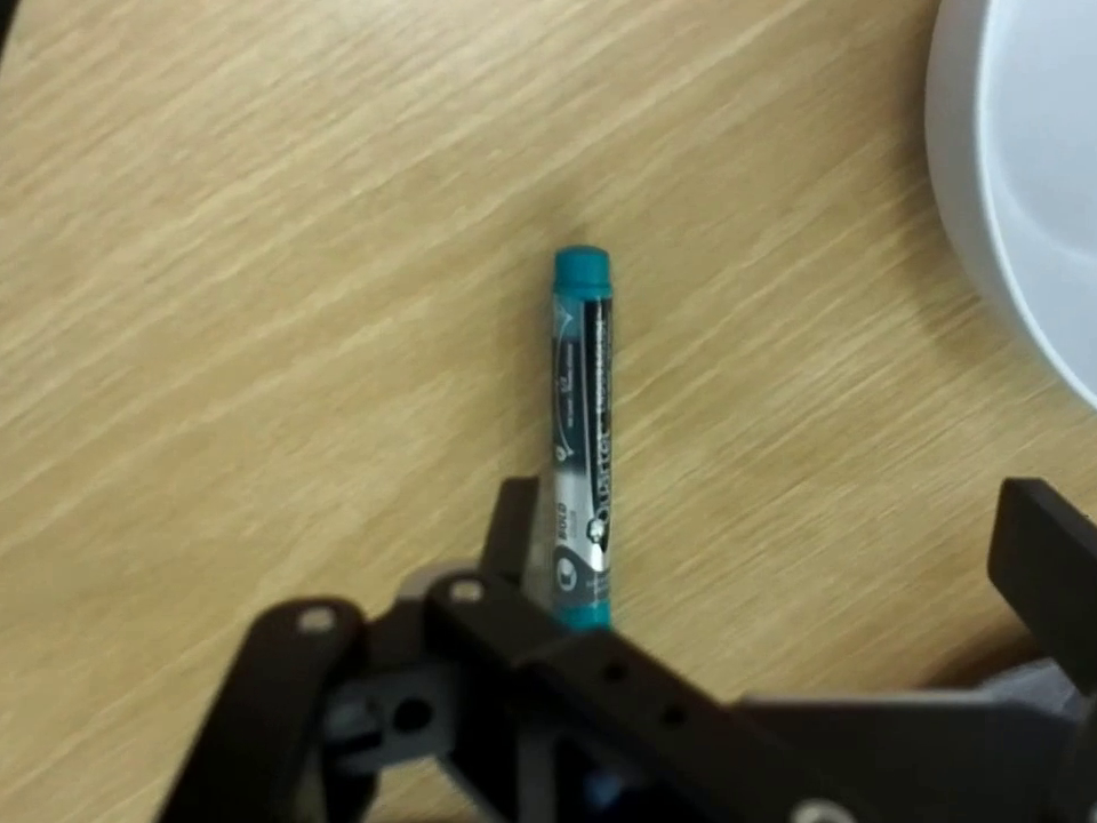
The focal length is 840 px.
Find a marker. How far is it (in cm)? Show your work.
Pixel: (583, 264)
Edges: (553, 437), (609, 437)
Size in pixels = 609 - 553 = 56 px
Physical size ≈ 1.4 cm
Distance = focal length * physical size / size in pixels = 840 * 1.4 / 56 = 21.0 cm
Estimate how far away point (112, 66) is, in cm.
18.6
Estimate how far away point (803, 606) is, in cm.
25.5
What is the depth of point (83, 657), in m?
0.229
